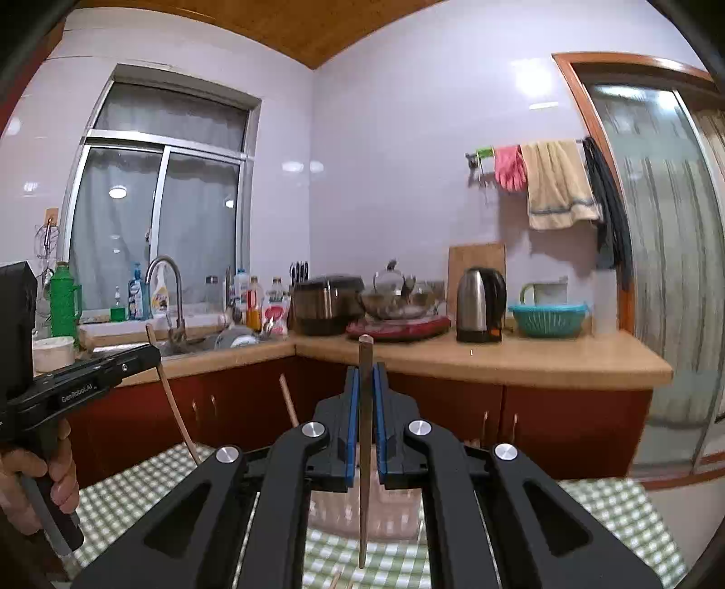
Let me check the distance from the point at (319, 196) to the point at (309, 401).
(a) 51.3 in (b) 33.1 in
a
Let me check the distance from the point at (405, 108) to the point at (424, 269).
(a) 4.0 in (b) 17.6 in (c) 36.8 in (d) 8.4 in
c
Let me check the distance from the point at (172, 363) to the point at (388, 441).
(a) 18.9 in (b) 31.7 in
b
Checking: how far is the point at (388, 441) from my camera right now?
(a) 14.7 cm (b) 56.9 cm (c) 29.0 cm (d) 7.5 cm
d
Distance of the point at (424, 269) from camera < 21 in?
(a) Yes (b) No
b
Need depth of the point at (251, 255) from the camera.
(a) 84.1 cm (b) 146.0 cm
b
